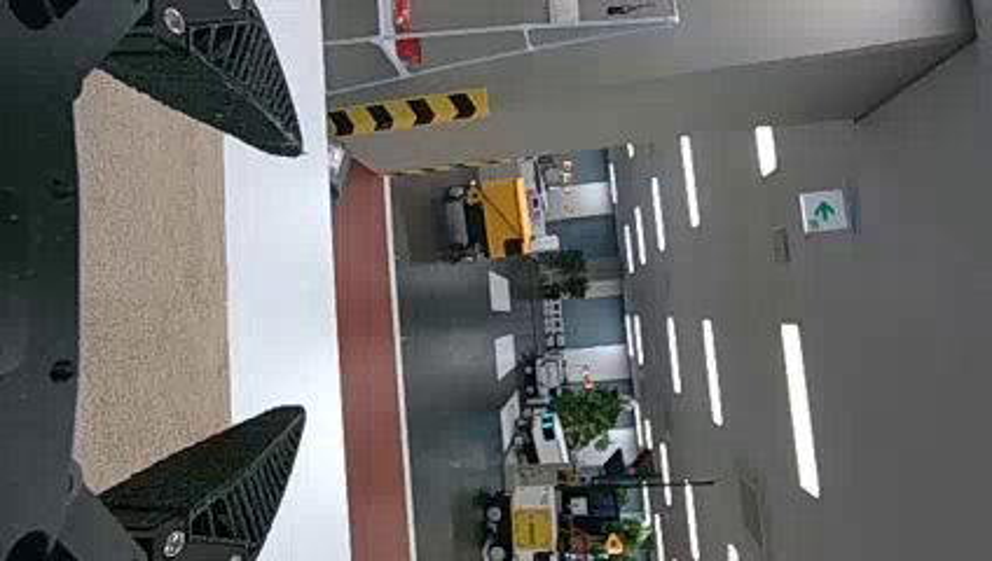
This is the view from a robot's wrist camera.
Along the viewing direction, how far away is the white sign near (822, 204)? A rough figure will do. Maybe 2.83 metres.
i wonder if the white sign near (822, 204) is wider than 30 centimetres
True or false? False
